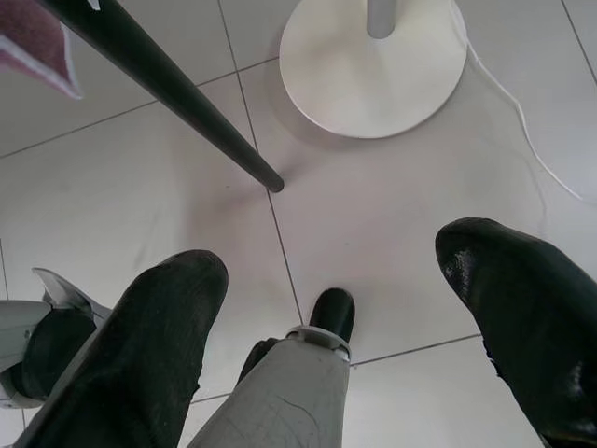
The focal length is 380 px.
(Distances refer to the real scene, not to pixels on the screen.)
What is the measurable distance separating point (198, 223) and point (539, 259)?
0.667m

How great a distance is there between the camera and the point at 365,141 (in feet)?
2.166

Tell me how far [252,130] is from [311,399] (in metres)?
0.577

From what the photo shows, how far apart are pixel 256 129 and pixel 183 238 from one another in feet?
0.812

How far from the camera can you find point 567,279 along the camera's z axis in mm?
64

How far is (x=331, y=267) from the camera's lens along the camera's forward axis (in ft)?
2.120

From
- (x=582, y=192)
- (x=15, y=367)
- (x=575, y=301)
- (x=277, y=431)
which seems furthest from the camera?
(x=582, y=192)

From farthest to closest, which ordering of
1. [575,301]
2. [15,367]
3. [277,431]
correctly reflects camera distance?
[15,367] → [277,431] → [575,301]

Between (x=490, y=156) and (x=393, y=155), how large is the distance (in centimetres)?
15.9

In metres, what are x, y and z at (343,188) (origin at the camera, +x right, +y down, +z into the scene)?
(0.079, -0.055, 0.658)

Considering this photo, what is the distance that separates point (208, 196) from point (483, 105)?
1.677ft

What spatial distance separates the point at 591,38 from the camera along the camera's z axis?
0.621 metres

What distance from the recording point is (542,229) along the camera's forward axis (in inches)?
23.31

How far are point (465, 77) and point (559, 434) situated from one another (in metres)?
0.691

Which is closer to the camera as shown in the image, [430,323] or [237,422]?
[237,422]

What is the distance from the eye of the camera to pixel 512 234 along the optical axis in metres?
0.081

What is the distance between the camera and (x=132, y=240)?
72.7cm

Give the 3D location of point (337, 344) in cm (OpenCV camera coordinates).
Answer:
(3.0, 9.6, 28.5)

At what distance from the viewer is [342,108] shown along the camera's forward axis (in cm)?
62.2

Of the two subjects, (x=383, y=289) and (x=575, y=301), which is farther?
(x=383, y=289)

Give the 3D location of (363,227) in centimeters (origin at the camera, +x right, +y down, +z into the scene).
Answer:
(11.2, 1.3, 64.4)

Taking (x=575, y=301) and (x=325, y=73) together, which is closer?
(x=575, y=301)

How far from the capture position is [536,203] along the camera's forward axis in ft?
1.965
